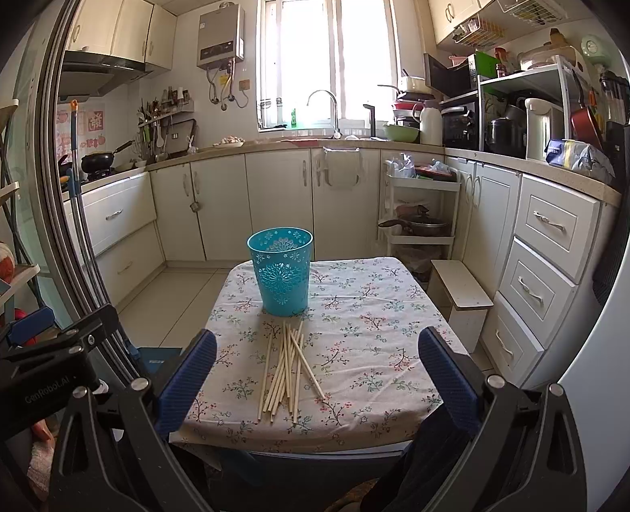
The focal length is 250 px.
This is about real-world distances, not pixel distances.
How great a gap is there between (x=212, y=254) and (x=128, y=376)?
110.5 centimetres

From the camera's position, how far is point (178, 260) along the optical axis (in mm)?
1578

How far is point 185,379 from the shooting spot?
7.5cm

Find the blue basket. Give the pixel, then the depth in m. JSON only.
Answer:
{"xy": [282, 271], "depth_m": 0.450}

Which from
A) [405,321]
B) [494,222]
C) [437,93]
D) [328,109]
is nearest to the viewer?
[405,321]

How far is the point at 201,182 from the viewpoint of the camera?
52.21 inches

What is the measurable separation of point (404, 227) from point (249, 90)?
150.1 cm

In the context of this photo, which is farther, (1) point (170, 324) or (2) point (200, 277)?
(2) point (200, 277)

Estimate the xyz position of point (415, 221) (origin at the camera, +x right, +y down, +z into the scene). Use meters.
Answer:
(0.483, -0.169, 1.116)

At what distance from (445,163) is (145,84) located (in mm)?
2389

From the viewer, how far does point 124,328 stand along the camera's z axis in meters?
1.013

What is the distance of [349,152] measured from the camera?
3.581 ft

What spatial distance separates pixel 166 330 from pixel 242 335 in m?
0.866

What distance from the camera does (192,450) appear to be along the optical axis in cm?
26.4

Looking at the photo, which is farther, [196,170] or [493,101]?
[196,170]

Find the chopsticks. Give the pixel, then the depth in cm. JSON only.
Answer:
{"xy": [288, 369], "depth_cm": 36.3}

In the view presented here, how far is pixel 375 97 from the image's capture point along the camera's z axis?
154.0 centimetres

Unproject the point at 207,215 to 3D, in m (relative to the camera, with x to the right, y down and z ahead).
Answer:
(-0.659, -0.252, 1.415)

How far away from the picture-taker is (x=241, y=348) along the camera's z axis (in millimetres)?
418
